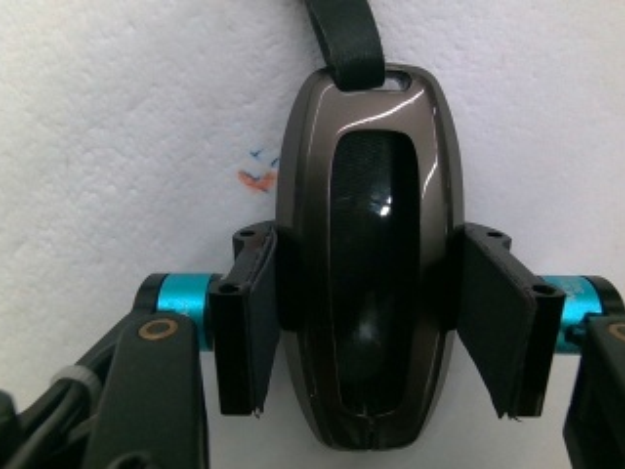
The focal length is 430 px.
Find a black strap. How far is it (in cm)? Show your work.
Location: (342, 34)
Opposite edges: (322, 50), (378, 31)
Span in pixels = sqrt((378 - 322)^2 + (50 - 31)^2) = 59 px
Physical span ≈ 1.1 cm
Distance = focal length * physical span / span in pixels = 430 * 1.1 / 59 = 8.0 cm
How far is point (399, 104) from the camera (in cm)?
7.7
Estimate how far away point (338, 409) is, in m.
0.085
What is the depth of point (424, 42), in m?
0.101
